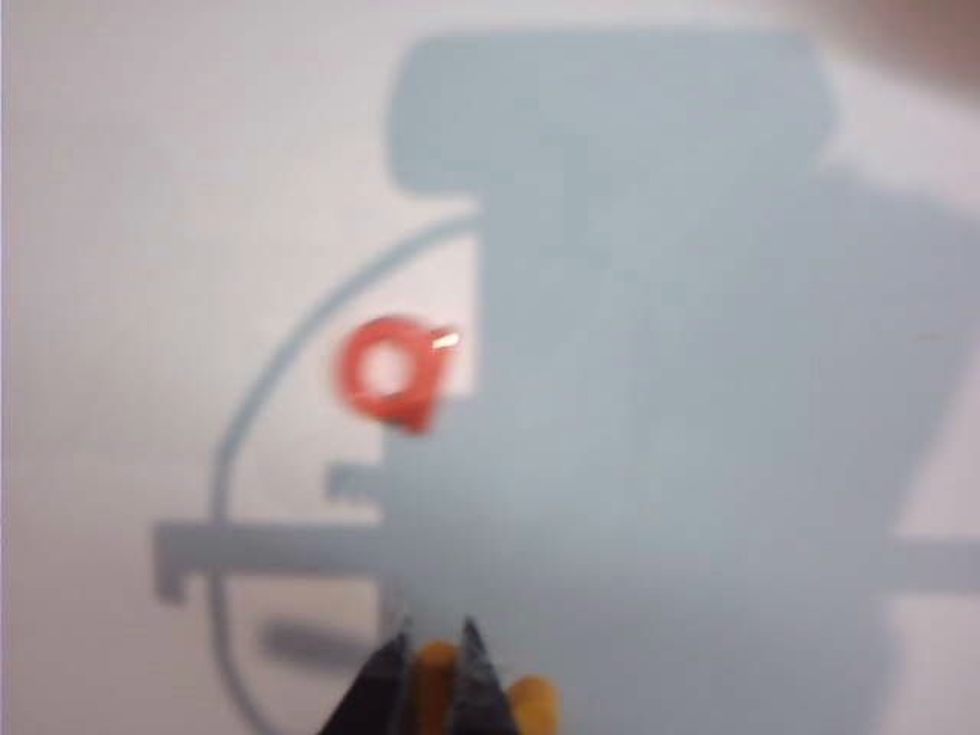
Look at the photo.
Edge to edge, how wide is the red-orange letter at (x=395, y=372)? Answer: 2.3 cm
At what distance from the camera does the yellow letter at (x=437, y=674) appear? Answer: 9.8 cm
